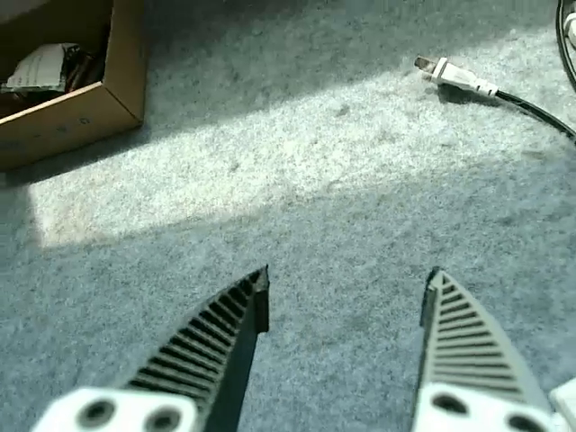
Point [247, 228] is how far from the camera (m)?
0.297 m
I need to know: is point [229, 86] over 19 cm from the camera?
Yes
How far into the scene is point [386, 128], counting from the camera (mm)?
289 mm
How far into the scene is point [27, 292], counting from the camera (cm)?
34.7 cm
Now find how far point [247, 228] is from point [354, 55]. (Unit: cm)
16.3 cm
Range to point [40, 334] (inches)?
12.8 in
